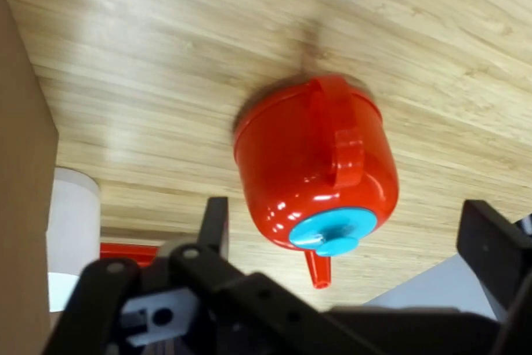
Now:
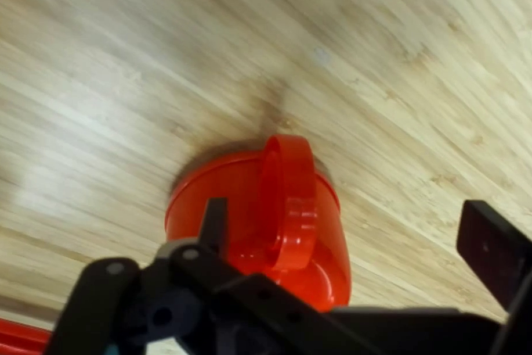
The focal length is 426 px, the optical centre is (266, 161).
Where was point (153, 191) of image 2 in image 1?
[218, 132]
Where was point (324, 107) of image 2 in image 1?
[356, 35]
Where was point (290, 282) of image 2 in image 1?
[347, 195]
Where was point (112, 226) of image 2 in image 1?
[191, 163]
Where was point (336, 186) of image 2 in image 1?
[376, 97]
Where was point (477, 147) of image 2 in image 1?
[507, 37]
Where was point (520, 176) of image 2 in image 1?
out of view
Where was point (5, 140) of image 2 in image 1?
[94, 117]
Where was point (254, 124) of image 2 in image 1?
[295, 62]
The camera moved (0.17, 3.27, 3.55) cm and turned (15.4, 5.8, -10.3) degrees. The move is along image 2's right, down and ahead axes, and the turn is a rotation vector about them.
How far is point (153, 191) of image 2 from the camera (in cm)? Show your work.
Match in image 1: (218, 132)
Lens distortion: small
Corrected for the turn = (218, 132) rotated by (-15.4, -5.8, 10.3) degrees = (168, 235)
Shift in y = 235 - 191 = 44 px
Pixels from centre = 235 - 161 = 74 px
Depth = (focal length × move down - pixels from centre × move ahead) / shift = (426 × 3.27 - 74 × 3.55) / 44 = (1393.02 - 262.7) / 44 = 1130.32 / 44 = 25.7 cm
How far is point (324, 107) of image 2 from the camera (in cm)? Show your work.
Match in image 1: (356, 35)
Lens distortion: small
Corrected for the turn = (356, 35) rotated by (-15.4, -5.8, 10.3) degrees = (319, 167)
Shift in y = 167 - 107 = 60 px
Pixels from centre = 167 - 161 = 6 px
Depth = (focal length × move down - pixels from centre × move ahead) / shift = (426 × 3.27 - 6 × 3.55) / 60 = (1393.02 - 21.3) / 60 = 1371.72 / 60 = 22.9 cm
